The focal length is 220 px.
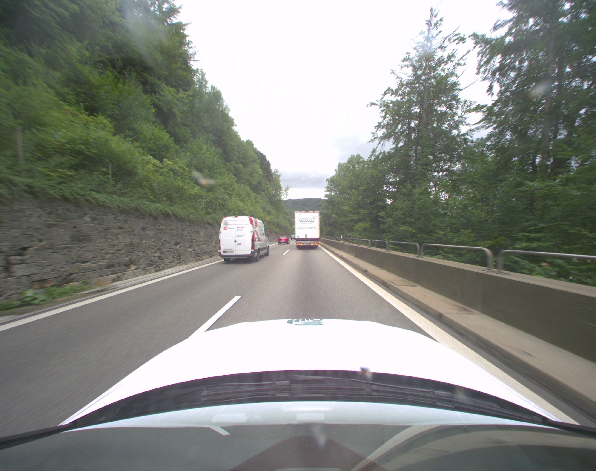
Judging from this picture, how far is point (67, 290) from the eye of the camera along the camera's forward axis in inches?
226

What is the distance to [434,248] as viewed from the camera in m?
16.3

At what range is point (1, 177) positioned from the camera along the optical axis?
508 centimetres

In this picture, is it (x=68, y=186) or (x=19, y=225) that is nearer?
(x=19, y=225)

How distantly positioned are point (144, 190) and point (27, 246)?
19.0 feet

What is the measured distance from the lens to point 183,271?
956cm

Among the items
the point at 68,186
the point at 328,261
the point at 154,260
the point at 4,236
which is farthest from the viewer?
the point at 328,261

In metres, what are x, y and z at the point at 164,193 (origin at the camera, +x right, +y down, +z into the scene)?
(-7.17, -2.07, 11.62)

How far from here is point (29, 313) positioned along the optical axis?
4465 millimetres

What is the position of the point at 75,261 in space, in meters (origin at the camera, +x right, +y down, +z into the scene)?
(-6.29, 0.76, 6.20)

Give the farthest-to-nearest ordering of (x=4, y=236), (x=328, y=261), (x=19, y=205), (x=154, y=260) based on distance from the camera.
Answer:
(x=328, y=261) → (x=154, y=260) → (x=19, y=205) → (x=4, y=236)

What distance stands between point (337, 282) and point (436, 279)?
108 inches

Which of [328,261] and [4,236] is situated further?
[328,261]

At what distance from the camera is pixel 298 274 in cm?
842

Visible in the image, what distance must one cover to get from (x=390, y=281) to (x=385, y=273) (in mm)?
1390

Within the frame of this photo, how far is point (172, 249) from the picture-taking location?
10769 mm

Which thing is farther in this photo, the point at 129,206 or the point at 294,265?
the point at 294,265

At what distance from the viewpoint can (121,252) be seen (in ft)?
25.5

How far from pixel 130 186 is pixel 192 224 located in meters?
4.36

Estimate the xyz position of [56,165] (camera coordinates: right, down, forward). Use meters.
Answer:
(-7.19, -1.97, 6.53)

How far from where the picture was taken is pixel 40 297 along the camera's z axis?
5084 millimetres

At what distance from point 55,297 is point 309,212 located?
728 inches

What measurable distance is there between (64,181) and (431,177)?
23034mm
